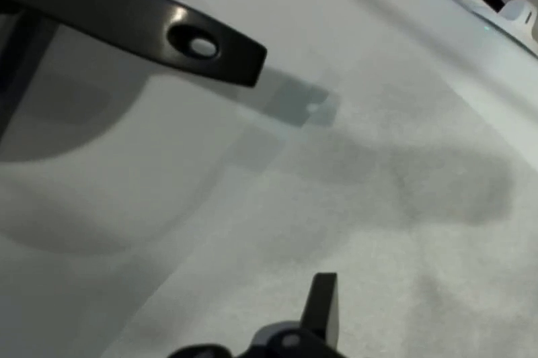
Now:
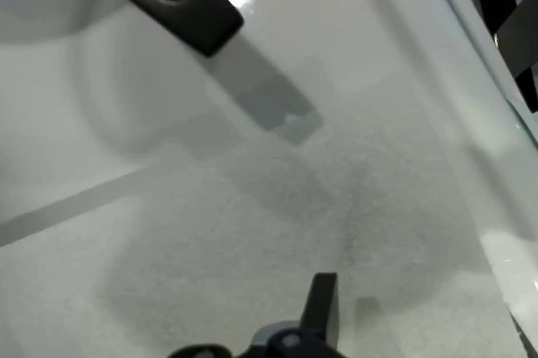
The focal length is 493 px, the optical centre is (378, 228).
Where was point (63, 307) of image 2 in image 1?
[216, 319]
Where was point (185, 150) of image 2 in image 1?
[245, 167]
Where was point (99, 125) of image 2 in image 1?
[173, 177]
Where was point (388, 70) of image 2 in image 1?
[373, 34]
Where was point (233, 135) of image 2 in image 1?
[276, 139]
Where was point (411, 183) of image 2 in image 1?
[429, 114]
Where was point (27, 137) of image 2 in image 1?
[125, 209]
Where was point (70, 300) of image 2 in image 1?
[218, 311]
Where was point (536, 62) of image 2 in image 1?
out of view
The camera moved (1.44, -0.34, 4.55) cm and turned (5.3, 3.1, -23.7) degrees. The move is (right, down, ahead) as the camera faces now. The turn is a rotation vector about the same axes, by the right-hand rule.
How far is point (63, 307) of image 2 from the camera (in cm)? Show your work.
Match in image 1: (216, 319)
Lens distortion: small
Without the rotation = (216, 319) rotated by (-5.3, -3.1, 23.7) degrees = (150, 286)
Shift in x = 150 - 63 = 87 px
Pixels from centre = 150 - 378 = -228 px
Depth = (focal length * move right - pixels from centre * move ahead) / shift = (493 * 1.44 - (-228) * 4.55) / 87 = (709.92 - (-1037.4)) / 87 = 1747.32 / 87 = 20.1 cm
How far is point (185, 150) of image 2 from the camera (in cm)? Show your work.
Match in image 1: (245, 167)
Lens distortion: small
Without the rotation = (245, 167) rotated by (-5.3, -3.1, 23.7) degrees = (245, 157)
Shift in x = 245 - 185 = 60 px
Pixels from centre = 245 - 378 = -133 px
Depth = (focal length * move right - pixels from centre * move ahead) / shift = (493 * 1.44 - (-133) * 4.55) / 60 = (709.92 - (-605.15)) / 60 = 1315.07 / 60 = 21.9 cm
